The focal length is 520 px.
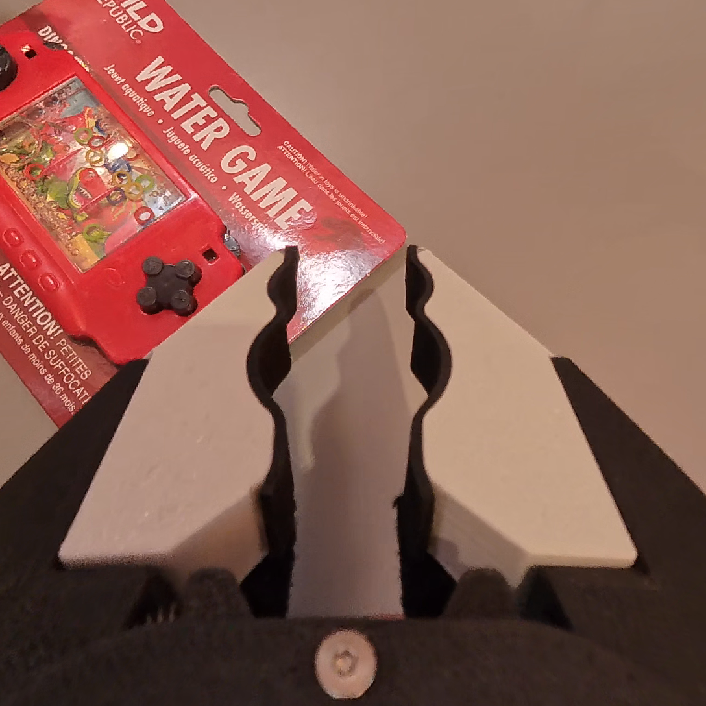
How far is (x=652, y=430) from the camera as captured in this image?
199 millimetres

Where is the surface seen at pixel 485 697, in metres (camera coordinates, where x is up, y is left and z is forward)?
(-0.031, -0.012, 0.051)

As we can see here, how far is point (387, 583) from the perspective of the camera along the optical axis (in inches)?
7.34

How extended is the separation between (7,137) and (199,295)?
9.7cm

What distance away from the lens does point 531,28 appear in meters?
0.24

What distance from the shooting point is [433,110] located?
225 millimetres

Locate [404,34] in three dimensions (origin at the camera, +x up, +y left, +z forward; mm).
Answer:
(152, -24, 233)

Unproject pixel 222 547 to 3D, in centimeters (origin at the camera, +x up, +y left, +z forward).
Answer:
(-2.4, 1.7, 6.9)

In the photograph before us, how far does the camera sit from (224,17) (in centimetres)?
23.2

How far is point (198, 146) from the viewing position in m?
0.21

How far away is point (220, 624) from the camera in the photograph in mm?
55

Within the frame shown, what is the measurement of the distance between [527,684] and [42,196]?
203 mm

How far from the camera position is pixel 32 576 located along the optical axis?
63mm

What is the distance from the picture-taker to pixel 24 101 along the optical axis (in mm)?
190
